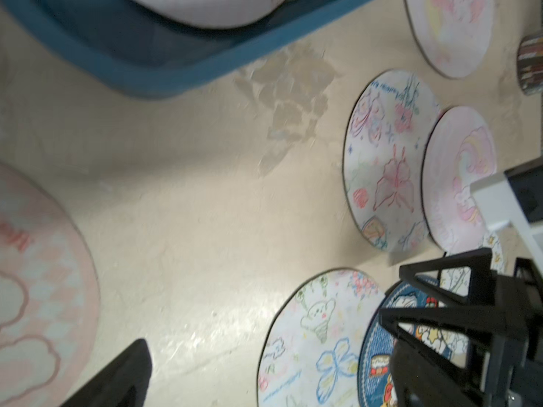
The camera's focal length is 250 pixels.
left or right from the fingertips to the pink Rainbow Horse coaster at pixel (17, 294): Left
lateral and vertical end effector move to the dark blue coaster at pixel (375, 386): Right 0.11 m, then down 0.20 m
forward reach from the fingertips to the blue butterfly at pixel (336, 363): 0.10 m
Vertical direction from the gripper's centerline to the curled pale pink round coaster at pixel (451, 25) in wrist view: Up
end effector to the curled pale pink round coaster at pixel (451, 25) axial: 0.29 m
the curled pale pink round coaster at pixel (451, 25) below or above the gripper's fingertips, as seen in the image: Above
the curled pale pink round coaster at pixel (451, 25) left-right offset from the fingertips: Right 0.20 m
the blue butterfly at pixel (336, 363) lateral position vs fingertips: Right 0.06 m
